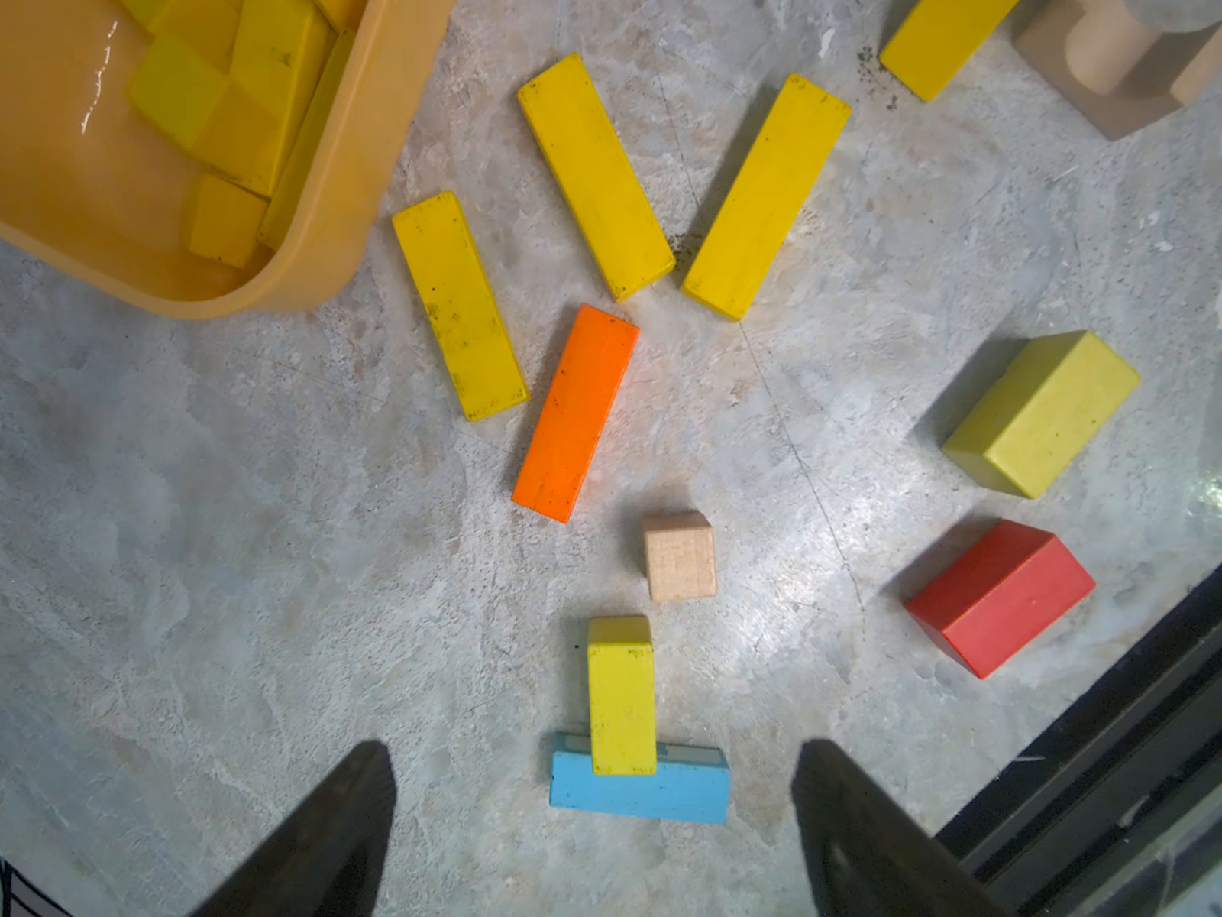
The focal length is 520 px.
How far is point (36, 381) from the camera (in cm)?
25.3
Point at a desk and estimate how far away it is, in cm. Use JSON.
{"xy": [105, 557], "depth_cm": 26.2}
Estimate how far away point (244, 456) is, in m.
0.252
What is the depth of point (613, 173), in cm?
21.7
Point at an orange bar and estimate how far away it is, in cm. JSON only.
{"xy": [575, 412], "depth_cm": 22.9}
